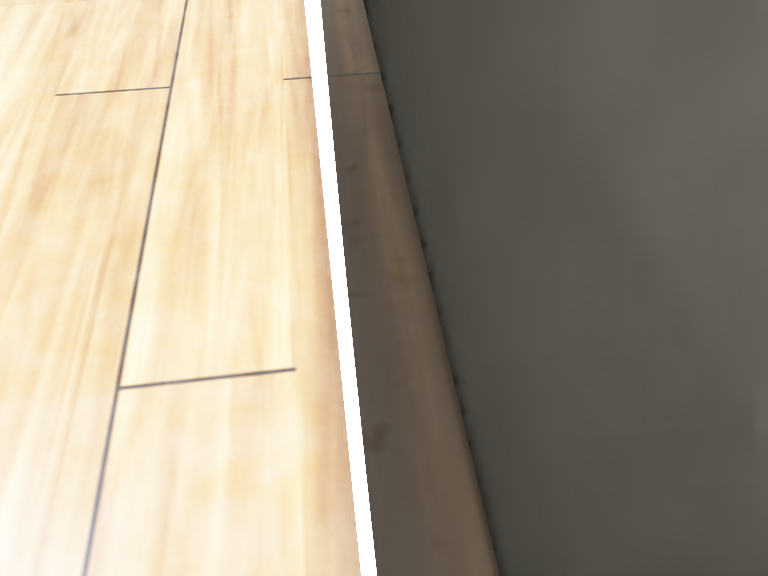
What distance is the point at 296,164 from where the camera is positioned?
76.8 centimetres

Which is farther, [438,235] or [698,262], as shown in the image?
[438,235]

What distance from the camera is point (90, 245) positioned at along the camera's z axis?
67.5 centimetres

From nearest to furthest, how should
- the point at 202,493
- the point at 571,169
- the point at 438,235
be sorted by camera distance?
the point at 571,169 → the point at 202,493 → the point at 438,235

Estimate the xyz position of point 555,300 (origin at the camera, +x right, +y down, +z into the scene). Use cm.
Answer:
(7.8, 0.6, 28.3)

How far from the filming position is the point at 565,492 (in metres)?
0.295

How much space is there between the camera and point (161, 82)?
0.893 metres

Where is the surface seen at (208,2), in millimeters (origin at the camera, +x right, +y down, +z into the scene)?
(-300, -488, 1061)

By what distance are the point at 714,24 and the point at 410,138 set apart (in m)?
0.534

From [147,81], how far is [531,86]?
0.761m

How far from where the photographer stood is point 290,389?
0.555m

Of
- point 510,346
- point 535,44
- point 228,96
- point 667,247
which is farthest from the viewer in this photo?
point 228,96

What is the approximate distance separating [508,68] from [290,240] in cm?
40.3

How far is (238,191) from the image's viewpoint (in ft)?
2.409

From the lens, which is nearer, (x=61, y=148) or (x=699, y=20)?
(x=699, y=20)

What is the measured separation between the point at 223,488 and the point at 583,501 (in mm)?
316

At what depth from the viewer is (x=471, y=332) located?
0.466 metres

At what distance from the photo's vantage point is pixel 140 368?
1.871ft

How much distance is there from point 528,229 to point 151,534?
36.6 centimetres

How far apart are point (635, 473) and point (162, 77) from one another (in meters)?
0.878

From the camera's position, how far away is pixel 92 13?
1.035 m

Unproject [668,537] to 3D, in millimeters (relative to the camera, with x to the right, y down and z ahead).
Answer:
(92, 81, 202)

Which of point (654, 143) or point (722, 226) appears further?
point (654, 143)
